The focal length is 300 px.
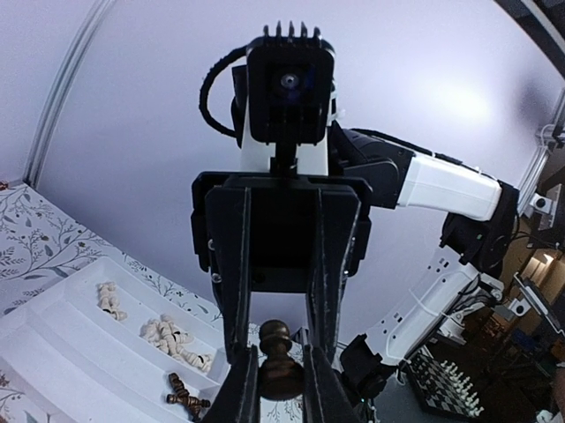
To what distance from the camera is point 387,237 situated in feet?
2.012

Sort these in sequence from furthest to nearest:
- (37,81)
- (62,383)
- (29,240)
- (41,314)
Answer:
(37,81), (29,240), (41,314), (62,383)

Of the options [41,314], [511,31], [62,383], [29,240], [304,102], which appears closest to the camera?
[304,102]

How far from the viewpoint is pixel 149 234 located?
1.890ft

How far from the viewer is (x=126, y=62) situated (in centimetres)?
50.3

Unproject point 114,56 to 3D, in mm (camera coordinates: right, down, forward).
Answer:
(-339, -308, 500)

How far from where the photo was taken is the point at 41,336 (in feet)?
0.870

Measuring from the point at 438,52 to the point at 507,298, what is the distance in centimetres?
64.9

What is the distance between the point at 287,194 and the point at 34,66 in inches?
23.20

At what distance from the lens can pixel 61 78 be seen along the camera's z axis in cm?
48.0

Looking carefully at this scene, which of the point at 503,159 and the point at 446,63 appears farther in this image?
the point at 503,159

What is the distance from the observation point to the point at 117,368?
1.002 feet

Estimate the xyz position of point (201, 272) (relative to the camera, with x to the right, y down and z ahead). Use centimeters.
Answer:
(-16.0, 13.4, 59.2)

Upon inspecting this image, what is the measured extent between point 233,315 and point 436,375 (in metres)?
0.889

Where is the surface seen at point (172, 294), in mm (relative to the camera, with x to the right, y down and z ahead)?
(-198, 162, 516)

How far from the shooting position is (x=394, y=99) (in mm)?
532

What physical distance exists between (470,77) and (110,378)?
81.0cm

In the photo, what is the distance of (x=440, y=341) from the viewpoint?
3.517ft

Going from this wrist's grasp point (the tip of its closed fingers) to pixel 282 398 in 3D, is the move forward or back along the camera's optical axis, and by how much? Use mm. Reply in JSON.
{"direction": "back", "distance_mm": 18}

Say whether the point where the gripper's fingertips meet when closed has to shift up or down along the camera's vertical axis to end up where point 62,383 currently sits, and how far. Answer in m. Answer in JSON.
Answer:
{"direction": "down", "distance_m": 0.146}

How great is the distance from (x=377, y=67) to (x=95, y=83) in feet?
1.874

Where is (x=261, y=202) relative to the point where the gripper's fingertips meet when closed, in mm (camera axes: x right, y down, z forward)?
(-10, -54, 59)

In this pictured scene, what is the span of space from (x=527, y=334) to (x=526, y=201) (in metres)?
3.080

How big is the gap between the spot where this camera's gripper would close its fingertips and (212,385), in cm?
33.0

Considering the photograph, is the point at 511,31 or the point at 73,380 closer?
the point at 73,380

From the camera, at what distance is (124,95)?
51.8cm

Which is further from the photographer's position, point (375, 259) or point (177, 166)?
point (375, 259)
